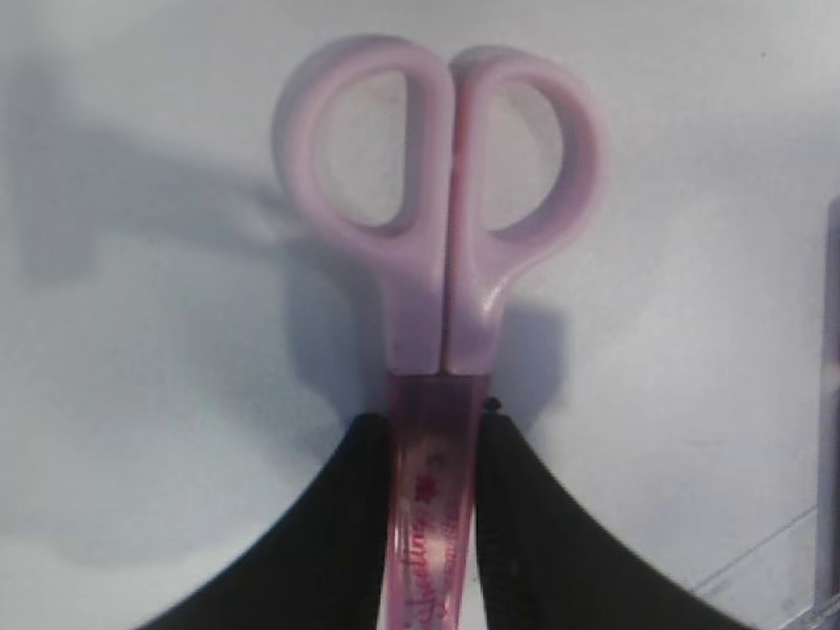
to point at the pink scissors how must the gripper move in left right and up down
0.1 centimetres to the right, 4.4 centimetres up
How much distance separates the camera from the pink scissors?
approximately 10.7 centimetres
